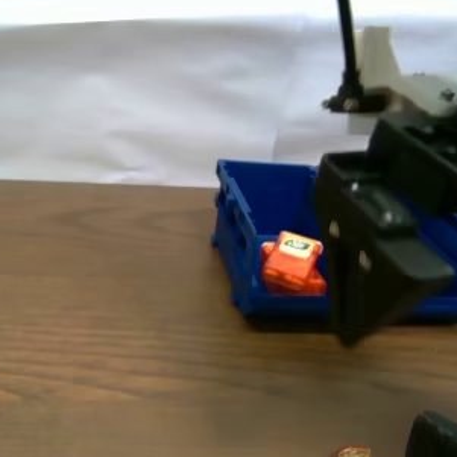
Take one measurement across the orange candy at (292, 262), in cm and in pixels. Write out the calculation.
True size ≈ 3.5 cm
Endpoints: (271, 253), (312, 271)
Size in pixels = √((312 − 271)² + (271 − 253)²) = 45 px
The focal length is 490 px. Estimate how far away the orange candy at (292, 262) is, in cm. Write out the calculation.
Depth = focal length × true size ÷ size in pixels = 490 × 3.5 ÷ 45 = 38.1 cm
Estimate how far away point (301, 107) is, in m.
0.58
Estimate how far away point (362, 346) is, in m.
0.39
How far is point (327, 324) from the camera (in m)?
0.41
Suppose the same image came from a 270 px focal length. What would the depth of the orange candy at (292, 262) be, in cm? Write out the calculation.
Depth = focal length × true size ÷ size in pixels = 270 × 3.5 ÷ 45 = 21.0 cm
